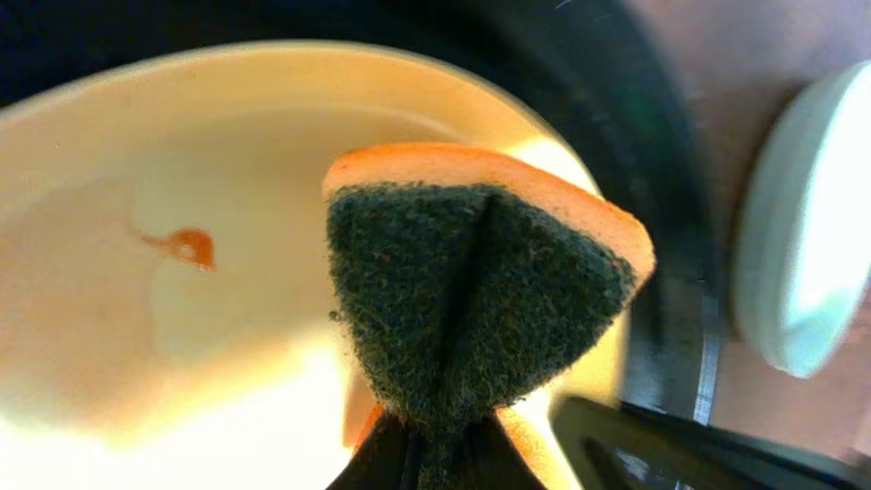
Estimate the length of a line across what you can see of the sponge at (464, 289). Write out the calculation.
Actual size ≈ 4.9 cm
Edges: (339, 160), (550, 377)
Apparent size = sqrt((550 - 339)^2 + (377 - 160)^2) = 303 px
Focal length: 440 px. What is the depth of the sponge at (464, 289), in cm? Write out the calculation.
Depth = focal length * actual size / apparent size = 440 * 4.9 / 303 = 7.1 cm
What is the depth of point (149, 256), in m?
0.092
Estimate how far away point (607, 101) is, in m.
0.146
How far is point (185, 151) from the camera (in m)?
0.089
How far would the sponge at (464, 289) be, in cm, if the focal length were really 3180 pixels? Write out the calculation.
Depth = focal length * actual size / apparent size = 3180 * 4.9 / 303 = 51.4 cm
